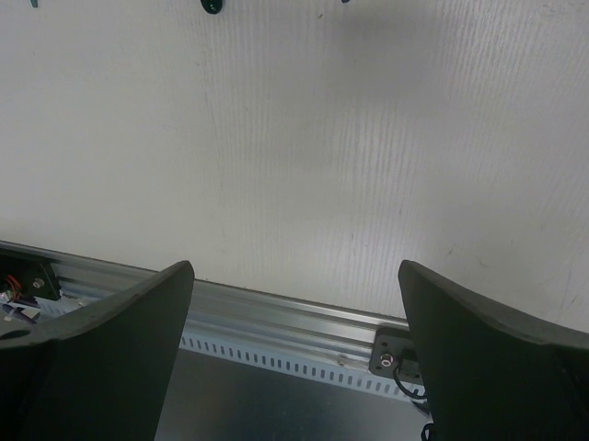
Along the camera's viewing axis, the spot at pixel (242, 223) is 33.9 cm out.
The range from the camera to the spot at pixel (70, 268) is 44.3 cm.
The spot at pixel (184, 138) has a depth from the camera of 30.5 cm.
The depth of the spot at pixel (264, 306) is 39.3 cm.
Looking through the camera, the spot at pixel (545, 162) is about 24.5 cm away.
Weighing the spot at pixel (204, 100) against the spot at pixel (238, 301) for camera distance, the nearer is the spot at pixel (204, 100).
